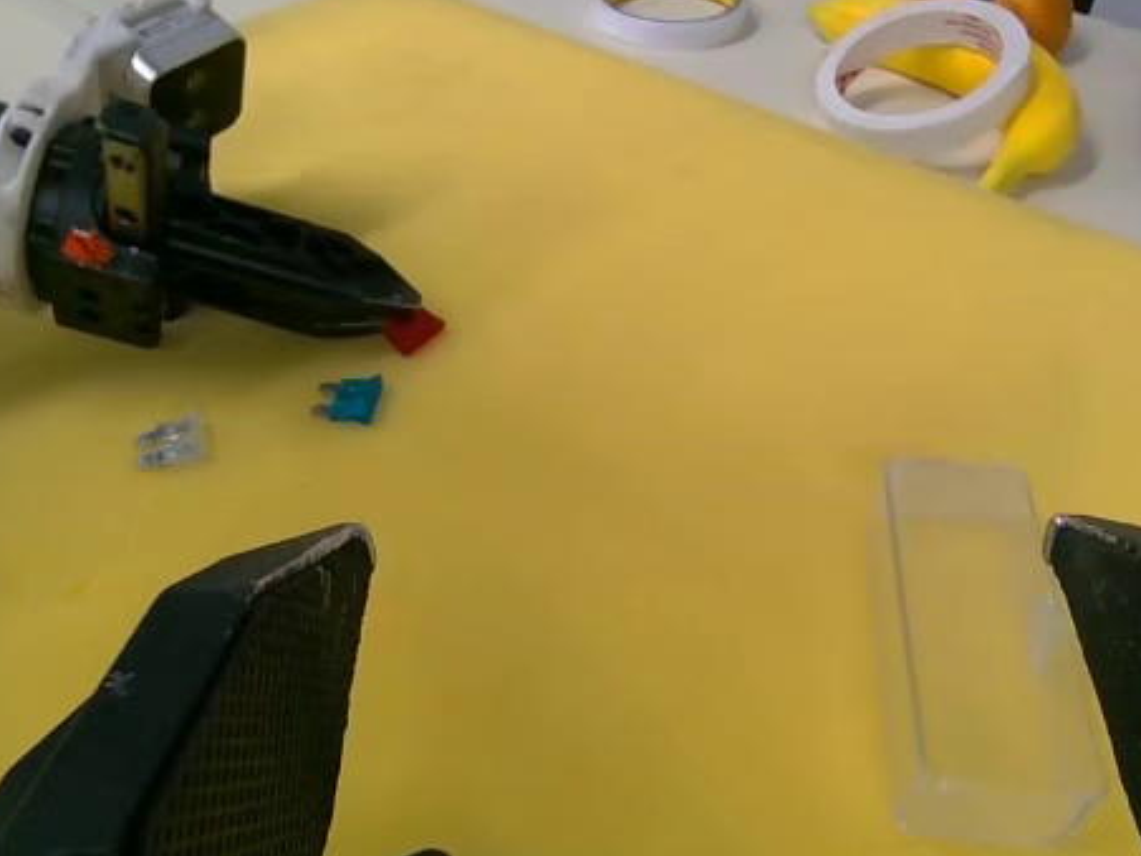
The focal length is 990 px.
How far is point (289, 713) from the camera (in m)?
0.078
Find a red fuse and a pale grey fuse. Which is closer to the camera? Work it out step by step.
Red fuse: at (415, 326), depth ≈ 30.7 cm
Pale grey fuse: at (172, 443), depth ≈ 26.8 cm
Depths: 26.8 < 30.7
Closer: pale grey fuse
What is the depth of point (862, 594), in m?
0.239
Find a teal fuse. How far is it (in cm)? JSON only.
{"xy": [349, 397], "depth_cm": 28.1}
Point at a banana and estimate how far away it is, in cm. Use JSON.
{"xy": [1033, 112], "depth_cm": 41.6}
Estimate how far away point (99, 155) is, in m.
0.264
